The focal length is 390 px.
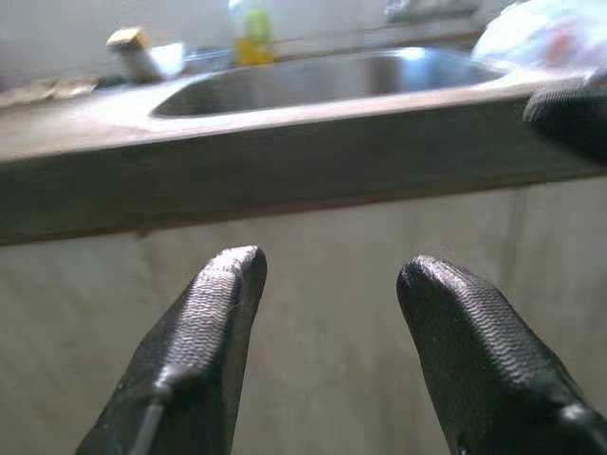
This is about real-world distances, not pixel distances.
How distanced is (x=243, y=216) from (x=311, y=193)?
72 millimetres

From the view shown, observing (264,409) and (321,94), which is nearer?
(264,409)

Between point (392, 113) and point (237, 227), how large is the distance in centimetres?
18.1

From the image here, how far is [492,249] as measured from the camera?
40.4 cm

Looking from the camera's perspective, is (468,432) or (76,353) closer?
(468,432)

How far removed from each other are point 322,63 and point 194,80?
258mm

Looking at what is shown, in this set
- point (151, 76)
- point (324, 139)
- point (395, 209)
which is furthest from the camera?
point (151, 76)

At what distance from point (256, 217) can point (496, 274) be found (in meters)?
0.27

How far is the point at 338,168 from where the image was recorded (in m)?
0.34

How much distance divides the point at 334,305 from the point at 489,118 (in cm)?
24.9

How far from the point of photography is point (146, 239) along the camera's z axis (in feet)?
1.29

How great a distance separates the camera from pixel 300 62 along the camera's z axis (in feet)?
2.56

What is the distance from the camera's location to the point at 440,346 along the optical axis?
0.08 meters

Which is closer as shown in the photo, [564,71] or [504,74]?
[564,71]

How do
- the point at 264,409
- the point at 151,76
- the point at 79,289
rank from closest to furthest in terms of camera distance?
the point at 79,289
the point at 264,409
the point at 151,76

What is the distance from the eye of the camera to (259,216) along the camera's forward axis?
373 millimetres

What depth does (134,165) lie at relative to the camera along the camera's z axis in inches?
13.17

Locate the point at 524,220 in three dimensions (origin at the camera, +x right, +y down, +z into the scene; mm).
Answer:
(218, -8, 385)

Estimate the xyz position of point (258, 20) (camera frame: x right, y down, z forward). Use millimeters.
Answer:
(-90, -394, 727)

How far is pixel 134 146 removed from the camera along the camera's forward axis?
0.33m

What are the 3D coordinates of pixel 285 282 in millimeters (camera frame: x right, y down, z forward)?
(-23, 59, 423)

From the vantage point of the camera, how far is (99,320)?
45.4 centimetres

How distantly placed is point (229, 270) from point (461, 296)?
4.7cm
